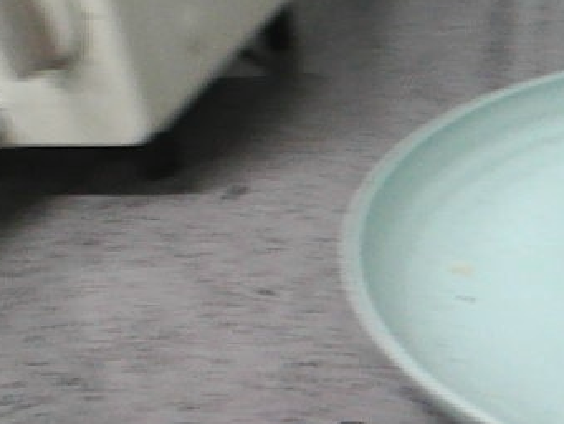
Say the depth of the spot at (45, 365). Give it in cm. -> I'd say 25.0 centimetres.
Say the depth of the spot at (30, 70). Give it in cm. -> I'd say 29.3 centimetres.
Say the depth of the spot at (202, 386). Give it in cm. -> I'd say 23.0 centimetres.
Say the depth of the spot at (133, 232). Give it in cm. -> I'd say 31.3 centimetres.
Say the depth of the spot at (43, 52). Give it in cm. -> I'd say 29.3 centimetres.
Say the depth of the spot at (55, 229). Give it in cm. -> I'd say 32.6 centimetres.
